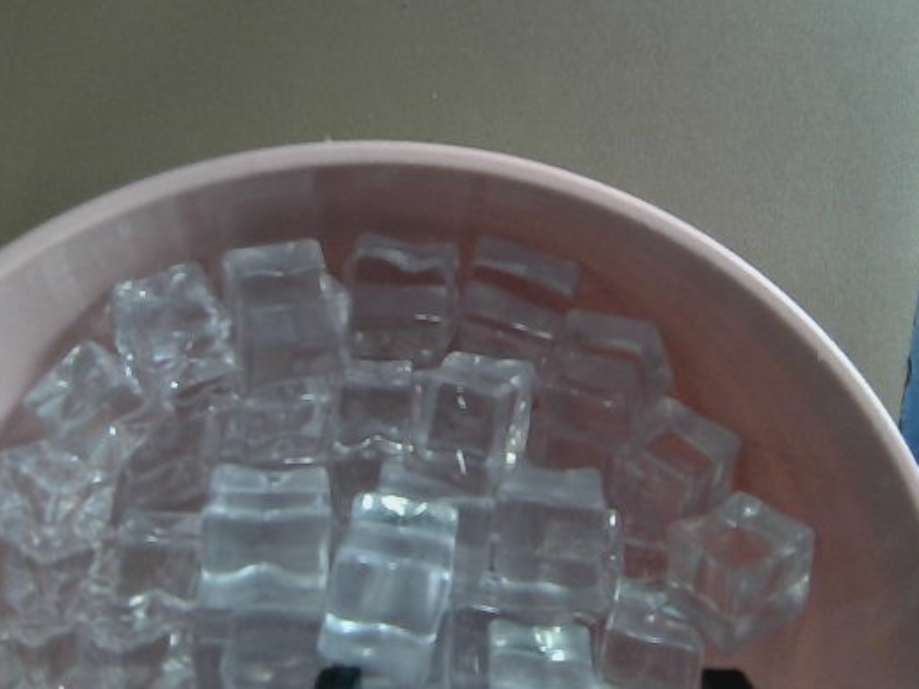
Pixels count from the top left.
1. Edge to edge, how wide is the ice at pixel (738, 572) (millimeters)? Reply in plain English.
The width across the ice at pixel (738, 572) works out to 32 millimeters.
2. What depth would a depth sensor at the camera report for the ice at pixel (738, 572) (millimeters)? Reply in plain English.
The scene depth at the ice at pixel (738, 572) is 176 millimeters.
